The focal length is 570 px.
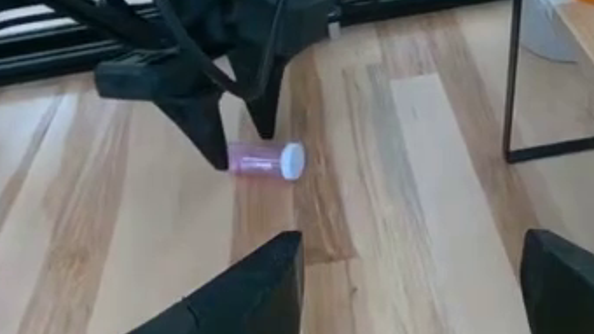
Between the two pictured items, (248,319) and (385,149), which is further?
(385,149)

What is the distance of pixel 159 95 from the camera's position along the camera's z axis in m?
0.339

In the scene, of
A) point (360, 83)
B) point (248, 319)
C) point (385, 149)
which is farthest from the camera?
point (360, 83)

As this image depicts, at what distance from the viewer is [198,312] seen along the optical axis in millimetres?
73

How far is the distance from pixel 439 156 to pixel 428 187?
1.30 inches

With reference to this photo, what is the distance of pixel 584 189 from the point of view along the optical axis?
359 mm

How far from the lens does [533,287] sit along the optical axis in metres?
0.094

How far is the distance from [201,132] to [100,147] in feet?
0.488

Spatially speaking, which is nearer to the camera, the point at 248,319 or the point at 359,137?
the point at 248,319

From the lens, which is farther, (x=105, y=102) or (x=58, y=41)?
(x=58, y=41)

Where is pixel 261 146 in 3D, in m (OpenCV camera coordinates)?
(-0.027, -0.017, 0.457)

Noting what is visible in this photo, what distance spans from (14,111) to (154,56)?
0.937 ft

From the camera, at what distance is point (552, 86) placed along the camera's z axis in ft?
1.435

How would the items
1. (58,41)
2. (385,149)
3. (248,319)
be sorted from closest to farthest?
1. (248,319)
2. (385,149)
3. (58,41)

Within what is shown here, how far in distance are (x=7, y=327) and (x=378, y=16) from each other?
0.408 metres

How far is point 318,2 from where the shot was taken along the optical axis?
355mm

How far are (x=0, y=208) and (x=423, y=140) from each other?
0.333 m

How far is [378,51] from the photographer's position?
525 millimetres

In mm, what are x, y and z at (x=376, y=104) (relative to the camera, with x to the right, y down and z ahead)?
(68, -53, 469)

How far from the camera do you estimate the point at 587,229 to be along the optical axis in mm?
336

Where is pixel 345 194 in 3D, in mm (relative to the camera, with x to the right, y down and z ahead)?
(35, 20, 401)

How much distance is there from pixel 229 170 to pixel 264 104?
57 millimetres

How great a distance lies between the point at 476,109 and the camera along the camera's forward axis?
17.23 inches
